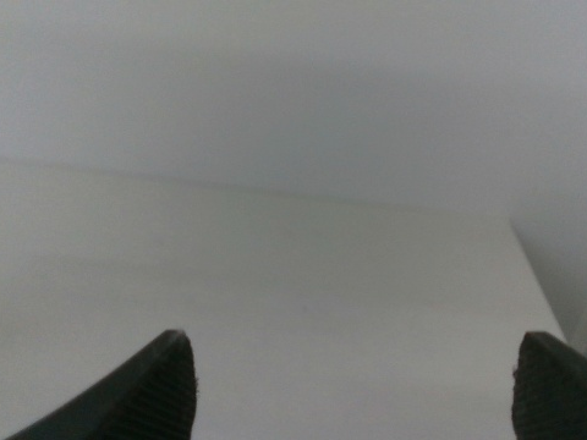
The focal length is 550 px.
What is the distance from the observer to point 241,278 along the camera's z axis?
1.635 ft

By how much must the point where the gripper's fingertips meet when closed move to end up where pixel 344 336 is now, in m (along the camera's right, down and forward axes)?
(0.026, 0.062, 0.322)

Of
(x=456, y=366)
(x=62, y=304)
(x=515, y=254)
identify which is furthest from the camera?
(x=515, y=254)

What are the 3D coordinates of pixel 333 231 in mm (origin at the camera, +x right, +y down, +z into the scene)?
(42, 12, 586)

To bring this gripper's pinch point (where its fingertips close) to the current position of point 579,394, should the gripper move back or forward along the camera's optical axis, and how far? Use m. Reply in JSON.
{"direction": "back", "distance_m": 0.028}

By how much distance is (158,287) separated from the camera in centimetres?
47.7

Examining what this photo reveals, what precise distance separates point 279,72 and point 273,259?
202mm

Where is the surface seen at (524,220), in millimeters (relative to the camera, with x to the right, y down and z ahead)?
(278, 1, 653)

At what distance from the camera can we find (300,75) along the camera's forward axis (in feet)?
1.918

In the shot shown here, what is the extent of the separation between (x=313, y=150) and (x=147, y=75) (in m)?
0.195

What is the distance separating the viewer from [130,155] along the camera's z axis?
0.650 meters

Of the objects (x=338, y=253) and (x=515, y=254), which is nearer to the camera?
(x=338, y=253)

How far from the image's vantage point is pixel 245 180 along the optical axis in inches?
25.72

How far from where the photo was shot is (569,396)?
0.304 feet

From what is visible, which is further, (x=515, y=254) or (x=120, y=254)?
(x=515, y=254)

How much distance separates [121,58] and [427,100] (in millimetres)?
326

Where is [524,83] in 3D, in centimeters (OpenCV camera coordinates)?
(24.3, -14.4, 57.1)

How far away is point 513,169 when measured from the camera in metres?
0.620

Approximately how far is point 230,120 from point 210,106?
0.025m

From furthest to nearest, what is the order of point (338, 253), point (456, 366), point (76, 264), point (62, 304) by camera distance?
point (338, 253), point (76, 264), point (62, 304), point (456, 366)

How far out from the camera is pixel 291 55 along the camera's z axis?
575 millimetres

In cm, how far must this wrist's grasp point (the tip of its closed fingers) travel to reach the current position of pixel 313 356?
30.9

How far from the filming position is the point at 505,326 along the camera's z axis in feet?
1.537

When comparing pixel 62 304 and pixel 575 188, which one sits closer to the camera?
pixel 62 304

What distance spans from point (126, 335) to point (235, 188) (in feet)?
0.864

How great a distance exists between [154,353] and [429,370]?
0.350m

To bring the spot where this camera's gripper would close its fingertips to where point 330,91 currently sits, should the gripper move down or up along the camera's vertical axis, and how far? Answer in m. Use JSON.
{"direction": "up", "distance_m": 0.169}
